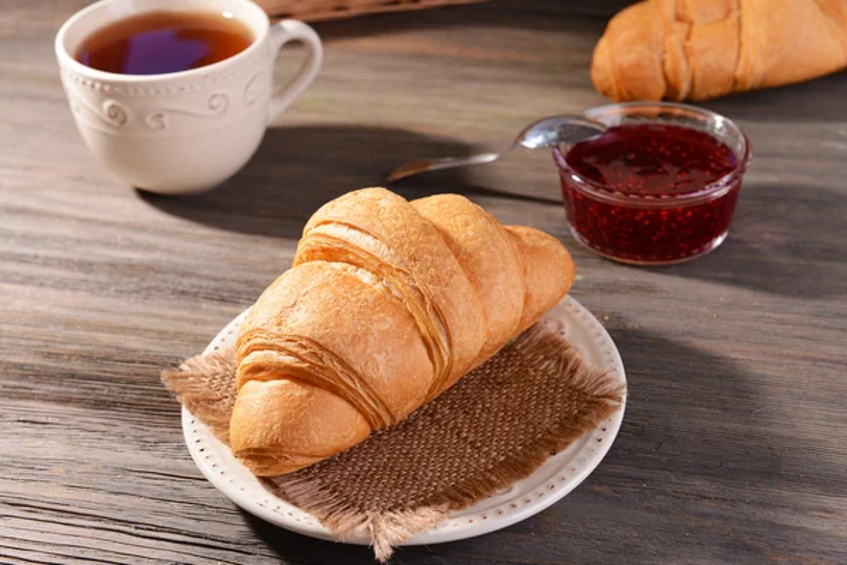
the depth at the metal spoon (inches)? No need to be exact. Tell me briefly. Close to 27 inches.
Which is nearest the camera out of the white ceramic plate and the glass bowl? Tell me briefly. I'd say the white ceramic plate.
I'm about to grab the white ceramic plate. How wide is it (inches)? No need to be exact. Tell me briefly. Around 6 inches, I'd say.
